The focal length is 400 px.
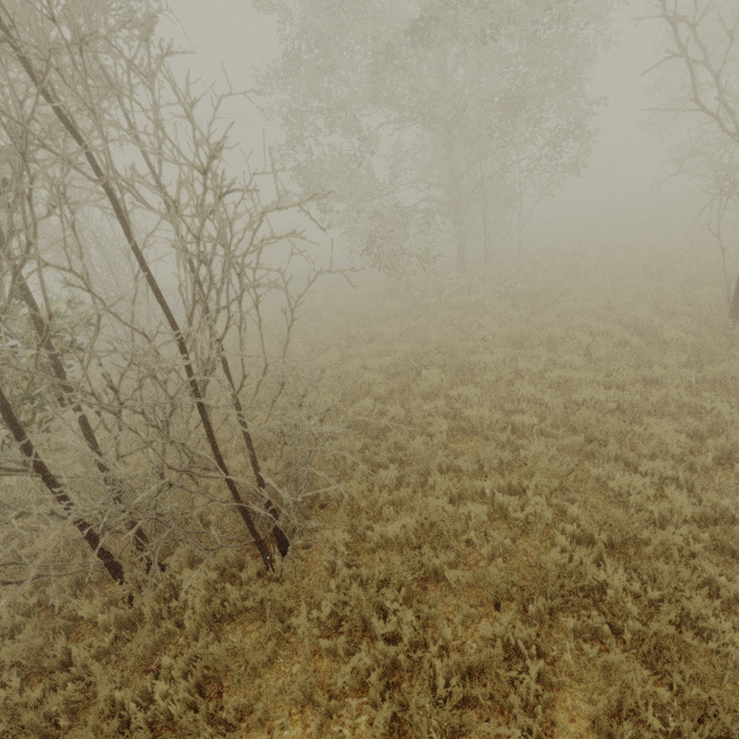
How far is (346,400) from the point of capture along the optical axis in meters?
8.97

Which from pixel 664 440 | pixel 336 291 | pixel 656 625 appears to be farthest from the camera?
pixel 336 291

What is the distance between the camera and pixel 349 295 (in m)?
18.6

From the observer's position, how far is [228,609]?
195 inches

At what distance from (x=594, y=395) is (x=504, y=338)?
395cm

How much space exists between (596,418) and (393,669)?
525 centimetres

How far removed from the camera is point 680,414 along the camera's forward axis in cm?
674

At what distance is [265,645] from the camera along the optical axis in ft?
14.8

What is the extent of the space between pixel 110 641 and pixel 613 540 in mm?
6119

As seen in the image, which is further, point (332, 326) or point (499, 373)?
point (332, 326)

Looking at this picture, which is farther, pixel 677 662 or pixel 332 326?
pixel 332 326

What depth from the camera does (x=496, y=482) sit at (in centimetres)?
598

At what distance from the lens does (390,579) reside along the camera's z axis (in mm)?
4886

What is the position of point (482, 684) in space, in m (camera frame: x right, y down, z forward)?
(1.10, 3.06, 3.93)

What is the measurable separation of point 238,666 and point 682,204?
29369 mm

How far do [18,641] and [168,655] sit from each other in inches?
77.5

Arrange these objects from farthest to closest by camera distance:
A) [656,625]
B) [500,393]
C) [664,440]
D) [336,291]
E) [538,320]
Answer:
[336,291], [538,320], [500,393], [664,440], [656,625]

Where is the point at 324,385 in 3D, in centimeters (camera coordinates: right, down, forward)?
(-117, 42, 1044)

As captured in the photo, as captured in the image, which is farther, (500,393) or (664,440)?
(500,393)

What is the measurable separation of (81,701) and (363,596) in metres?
3.35

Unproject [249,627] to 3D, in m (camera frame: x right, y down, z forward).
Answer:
(-1.47, 3.16, 4.93)

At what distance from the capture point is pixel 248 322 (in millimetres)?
17556

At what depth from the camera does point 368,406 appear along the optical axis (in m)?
8.66
